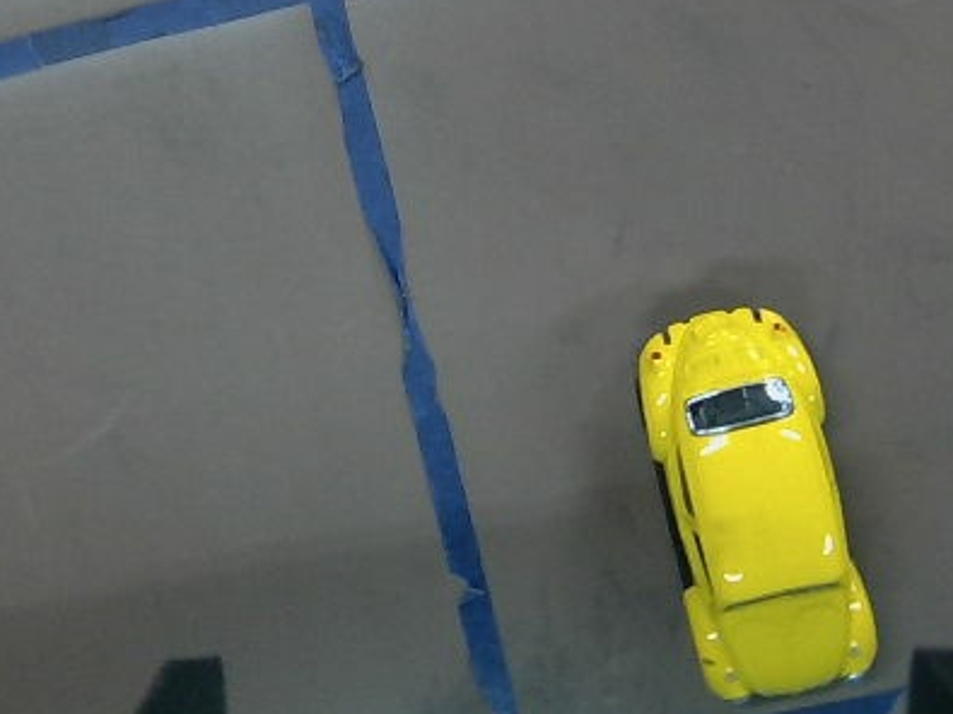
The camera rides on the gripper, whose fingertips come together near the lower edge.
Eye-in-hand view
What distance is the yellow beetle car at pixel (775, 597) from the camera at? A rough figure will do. 28 cm
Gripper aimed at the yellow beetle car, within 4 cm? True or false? false
